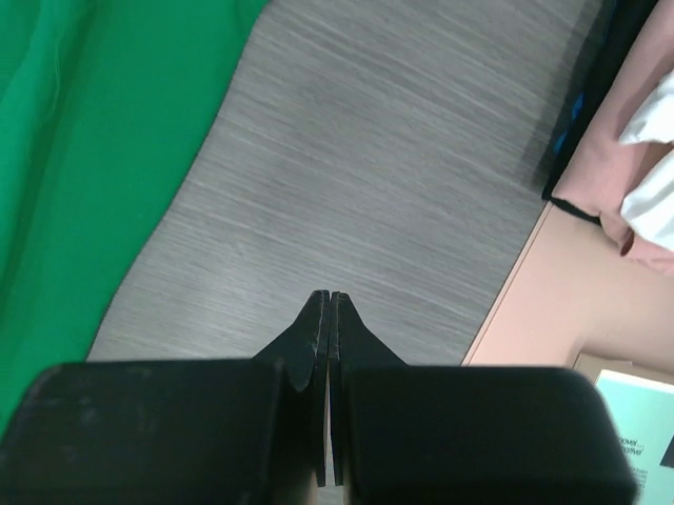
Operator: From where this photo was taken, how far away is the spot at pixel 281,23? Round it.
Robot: About 21 cm
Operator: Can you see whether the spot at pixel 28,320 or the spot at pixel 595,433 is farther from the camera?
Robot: The spot at pixel 28,320
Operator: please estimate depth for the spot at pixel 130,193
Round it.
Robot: About 21 cm
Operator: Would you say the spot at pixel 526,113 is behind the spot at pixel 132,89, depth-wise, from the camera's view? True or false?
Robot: True
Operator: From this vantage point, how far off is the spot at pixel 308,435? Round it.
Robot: About 6 cm
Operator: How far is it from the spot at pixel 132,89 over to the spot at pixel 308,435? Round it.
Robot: About 21 cm
